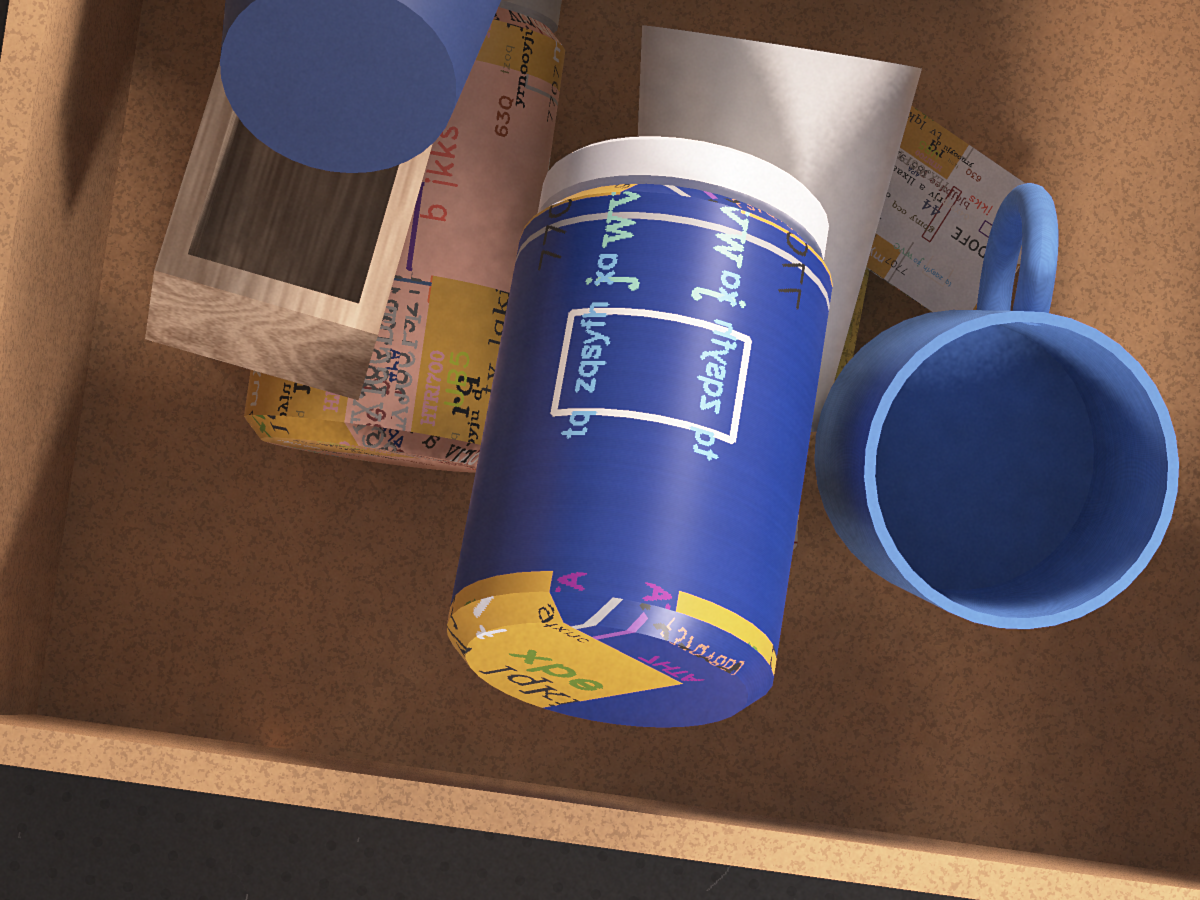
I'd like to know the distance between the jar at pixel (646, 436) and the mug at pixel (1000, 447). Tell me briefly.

~6.9 inches

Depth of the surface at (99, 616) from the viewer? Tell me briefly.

Around 44.9 inches.

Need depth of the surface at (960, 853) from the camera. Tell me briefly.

Looks like 39.5 inches.

